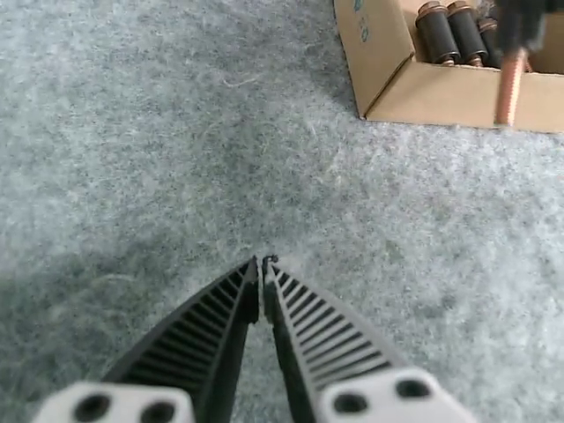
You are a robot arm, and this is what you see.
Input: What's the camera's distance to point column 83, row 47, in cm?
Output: Around 20.0 cm.
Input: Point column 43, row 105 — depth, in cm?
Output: About 18.2 cm.
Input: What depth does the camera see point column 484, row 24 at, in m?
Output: Roughly 0.269 m.
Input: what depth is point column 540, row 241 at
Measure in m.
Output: About 0.221 m from the camera.
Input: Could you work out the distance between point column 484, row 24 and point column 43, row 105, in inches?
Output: Roughly 10.7 in in a straight line.
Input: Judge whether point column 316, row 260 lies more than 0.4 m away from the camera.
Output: no
